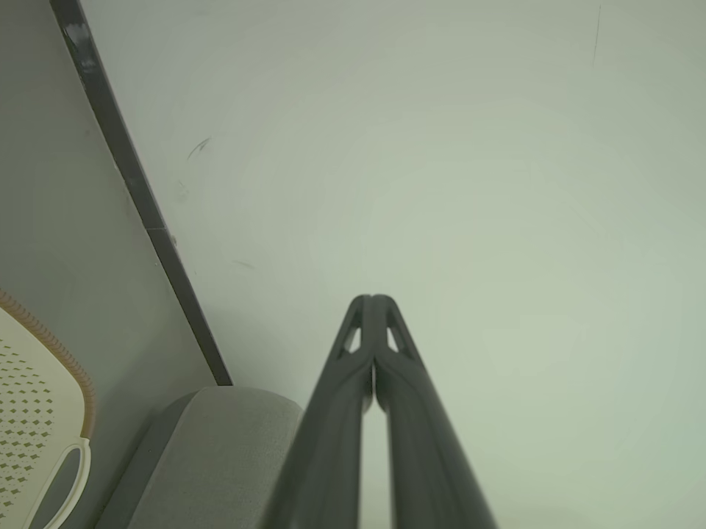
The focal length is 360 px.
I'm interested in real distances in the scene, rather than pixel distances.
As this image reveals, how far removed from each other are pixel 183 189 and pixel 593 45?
598mm

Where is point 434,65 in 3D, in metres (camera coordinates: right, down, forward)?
(0.102, -0.249, 0.445)

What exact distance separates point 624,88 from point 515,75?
5.39 inches

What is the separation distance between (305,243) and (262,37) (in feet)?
0.930

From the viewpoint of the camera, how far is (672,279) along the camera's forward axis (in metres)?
0.505

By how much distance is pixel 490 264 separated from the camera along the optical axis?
545 mm

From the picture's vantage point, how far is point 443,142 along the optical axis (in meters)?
0.480

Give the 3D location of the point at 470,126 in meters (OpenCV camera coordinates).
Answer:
(0.155, -0.183, 0.466)

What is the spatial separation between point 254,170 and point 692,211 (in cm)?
63.2

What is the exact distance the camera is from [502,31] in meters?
0.417

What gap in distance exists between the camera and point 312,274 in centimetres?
60.6

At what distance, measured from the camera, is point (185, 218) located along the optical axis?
60.5 centimetres

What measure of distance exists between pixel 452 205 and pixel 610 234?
0.776ft

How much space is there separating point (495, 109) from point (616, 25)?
6.32 inches

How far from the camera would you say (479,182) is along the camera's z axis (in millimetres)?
493

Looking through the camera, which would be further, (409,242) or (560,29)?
(409,242)

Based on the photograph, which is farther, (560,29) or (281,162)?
(281,162)

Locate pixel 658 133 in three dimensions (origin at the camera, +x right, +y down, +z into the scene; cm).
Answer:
(39.5, -17.1, 42.7)

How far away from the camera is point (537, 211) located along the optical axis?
494mm

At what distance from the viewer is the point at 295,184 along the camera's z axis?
0.543 metres
